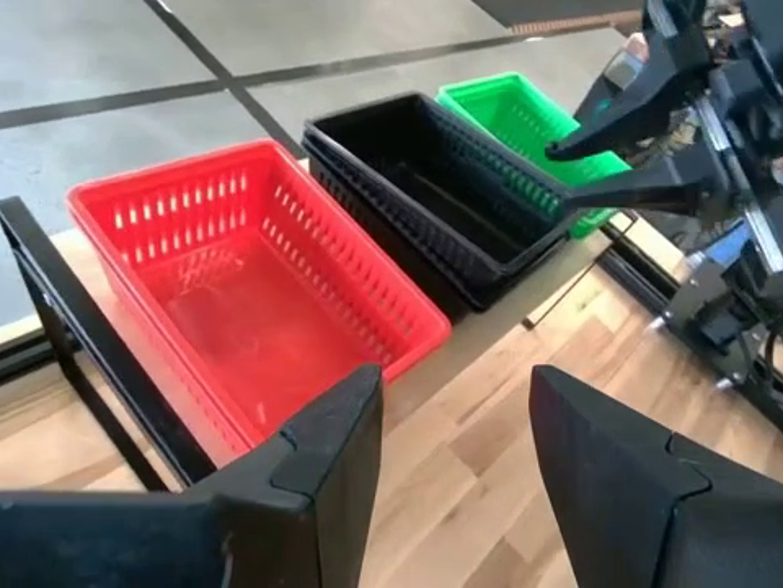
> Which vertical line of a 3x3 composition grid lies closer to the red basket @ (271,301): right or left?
Left.
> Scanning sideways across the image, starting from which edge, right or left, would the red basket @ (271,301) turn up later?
Right.
